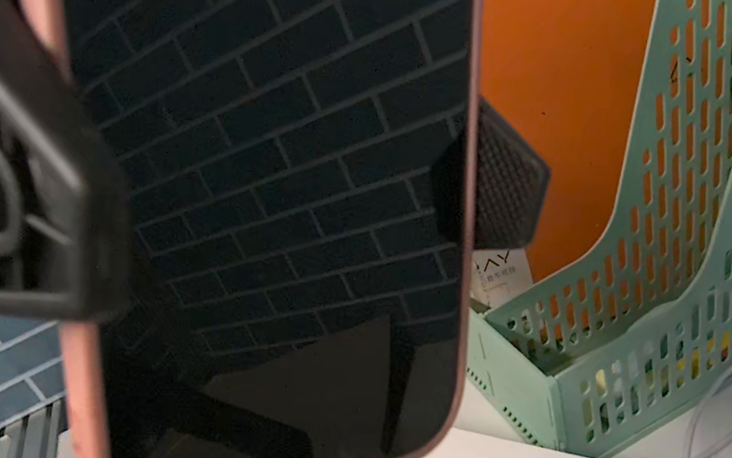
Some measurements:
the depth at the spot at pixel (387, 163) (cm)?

Around 10.5 centimetres.

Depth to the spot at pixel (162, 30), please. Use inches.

Around 3.2 inches.

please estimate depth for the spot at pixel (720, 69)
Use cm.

Around 43.9 centimetres.

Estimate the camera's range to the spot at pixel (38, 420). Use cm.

Around 64.3 centimetres.

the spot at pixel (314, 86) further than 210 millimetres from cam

No.

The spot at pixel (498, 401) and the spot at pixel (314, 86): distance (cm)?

Around 40.8 centimetres.

